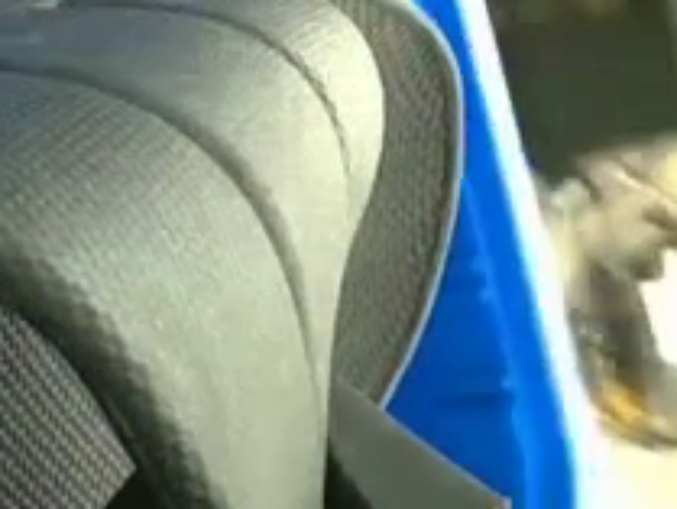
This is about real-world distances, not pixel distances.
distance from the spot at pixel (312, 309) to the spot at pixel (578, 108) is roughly 2.558 m
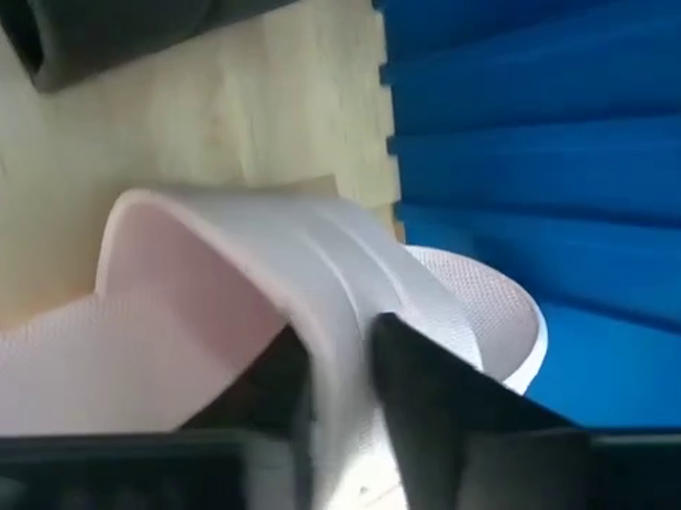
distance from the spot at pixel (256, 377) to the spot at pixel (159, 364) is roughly 0.079 m
